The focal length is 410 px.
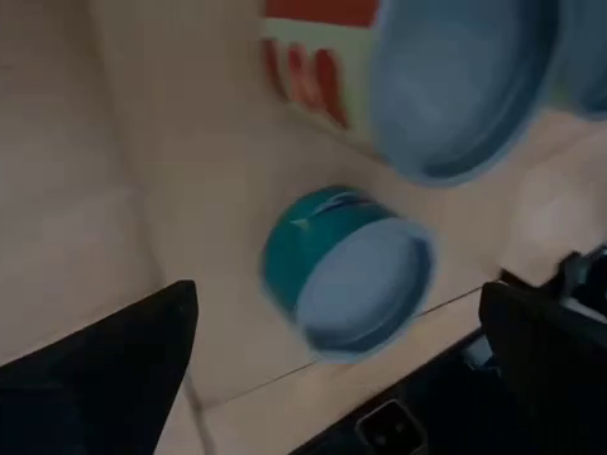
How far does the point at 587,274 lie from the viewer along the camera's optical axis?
44.5cm

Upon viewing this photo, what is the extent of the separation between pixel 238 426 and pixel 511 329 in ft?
0.76

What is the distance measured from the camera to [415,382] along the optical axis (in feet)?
1.19

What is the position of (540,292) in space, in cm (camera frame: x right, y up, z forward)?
(24.1, -6.6, 41.0)

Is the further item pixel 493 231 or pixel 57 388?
pixel 493 231

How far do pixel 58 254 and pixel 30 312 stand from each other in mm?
30

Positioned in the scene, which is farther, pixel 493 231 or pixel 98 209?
pixel 493 231

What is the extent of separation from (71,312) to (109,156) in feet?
0.24

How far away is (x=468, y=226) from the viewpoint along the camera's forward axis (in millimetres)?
297

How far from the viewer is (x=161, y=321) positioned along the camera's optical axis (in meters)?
0.08

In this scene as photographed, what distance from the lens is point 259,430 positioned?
0.942 feet

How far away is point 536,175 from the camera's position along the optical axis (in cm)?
31.1

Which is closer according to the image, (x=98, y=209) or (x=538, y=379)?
(x=538, y=379)

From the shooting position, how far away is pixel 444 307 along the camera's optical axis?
13.11 inches

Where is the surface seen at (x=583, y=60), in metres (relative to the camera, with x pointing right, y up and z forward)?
(0.090, 0.054, 0.129)

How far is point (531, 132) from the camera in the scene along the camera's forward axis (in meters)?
0.28

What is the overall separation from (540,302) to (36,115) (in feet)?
0.54
